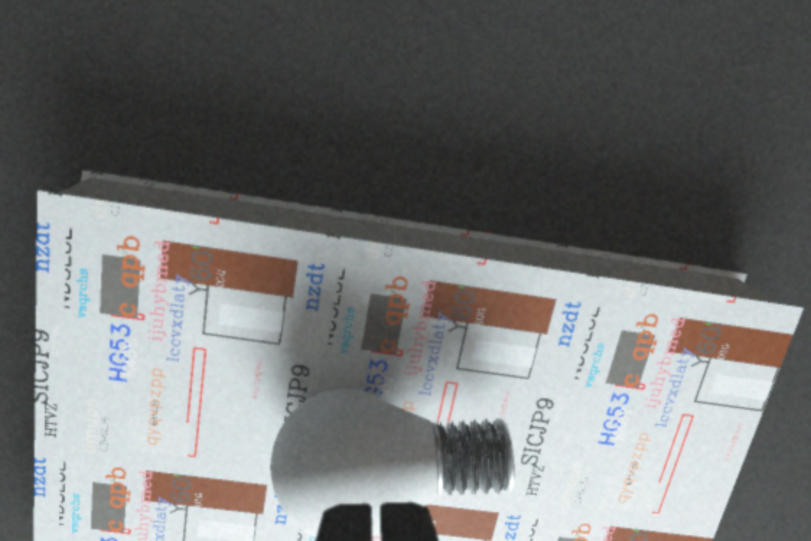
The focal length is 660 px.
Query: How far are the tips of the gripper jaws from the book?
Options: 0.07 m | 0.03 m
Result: 0.07 m
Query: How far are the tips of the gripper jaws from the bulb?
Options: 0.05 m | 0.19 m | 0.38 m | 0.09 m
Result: 0.05 m
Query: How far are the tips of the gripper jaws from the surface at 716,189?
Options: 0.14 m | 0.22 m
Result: 0.14 m
